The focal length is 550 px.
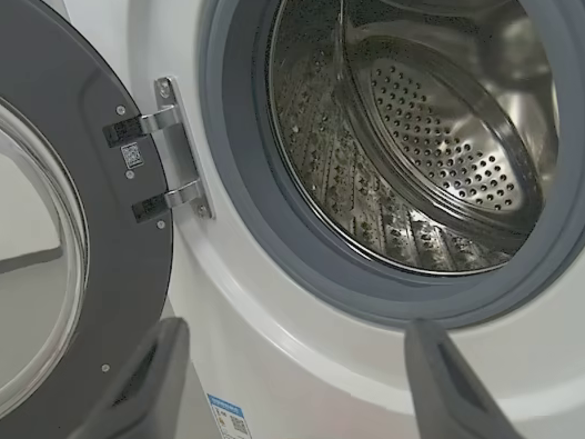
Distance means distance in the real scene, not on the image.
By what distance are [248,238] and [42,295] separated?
7.33 inches

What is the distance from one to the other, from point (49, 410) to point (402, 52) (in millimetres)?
523

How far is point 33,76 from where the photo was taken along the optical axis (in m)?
0.408

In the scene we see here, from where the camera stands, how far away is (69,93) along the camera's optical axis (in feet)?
1.404

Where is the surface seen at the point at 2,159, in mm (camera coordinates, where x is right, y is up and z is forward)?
(-213, 44, 392)

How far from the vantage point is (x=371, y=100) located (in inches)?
27.13

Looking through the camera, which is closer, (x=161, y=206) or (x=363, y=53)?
(x=161, y=206)

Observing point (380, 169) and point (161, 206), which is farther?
point (380, 169)

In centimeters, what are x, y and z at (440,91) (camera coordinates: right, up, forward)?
(17.0, 14.8, 64.3)

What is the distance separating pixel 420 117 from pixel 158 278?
373 mm

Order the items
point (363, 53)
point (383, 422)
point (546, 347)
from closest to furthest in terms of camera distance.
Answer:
point (546, 347)
point (383, 422)
point (363, 53)

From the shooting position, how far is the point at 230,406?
649 millimetres

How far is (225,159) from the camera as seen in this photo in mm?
474

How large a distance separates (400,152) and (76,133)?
1.340ft

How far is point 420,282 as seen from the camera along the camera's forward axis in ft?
1.468

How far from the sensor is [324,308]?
0.499 meters

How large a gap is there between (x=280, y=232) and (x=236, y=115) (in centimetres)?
10.8

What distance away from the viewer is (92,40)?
0.490 m

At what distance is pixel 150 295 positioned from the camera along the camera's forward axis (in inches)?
19.76

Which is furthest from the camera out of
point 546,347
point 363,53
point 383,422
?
point 363,53

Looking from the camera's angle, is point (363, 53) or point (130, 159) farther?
point (363, 53)

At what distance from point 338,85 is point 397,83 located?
0.236 ft

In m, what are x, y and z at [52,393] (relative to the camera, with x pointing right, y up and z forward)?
(-0.202, -0.146, 0.443)
